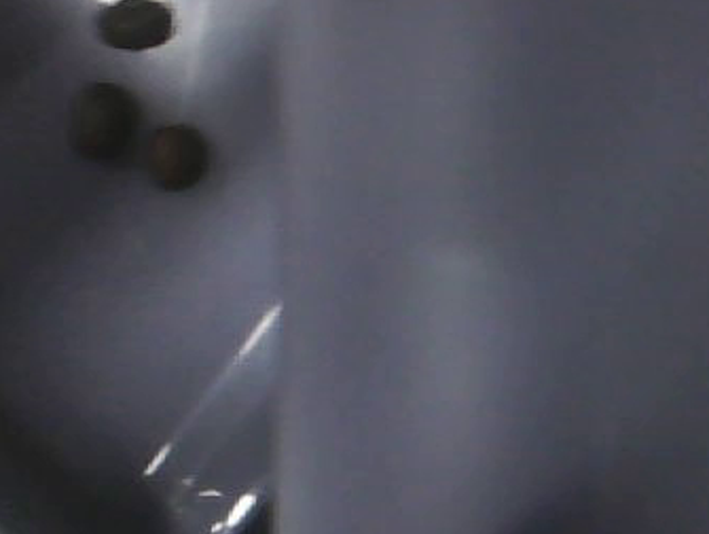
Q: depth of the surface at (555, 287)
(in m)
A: 0.068
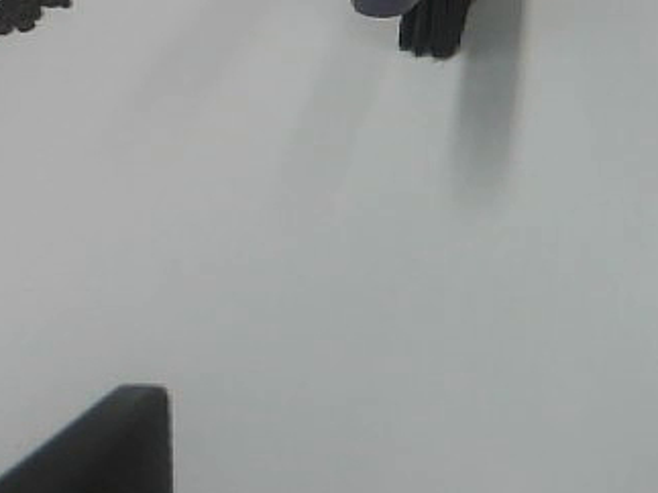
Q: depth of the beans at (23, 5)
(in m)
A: 0.624
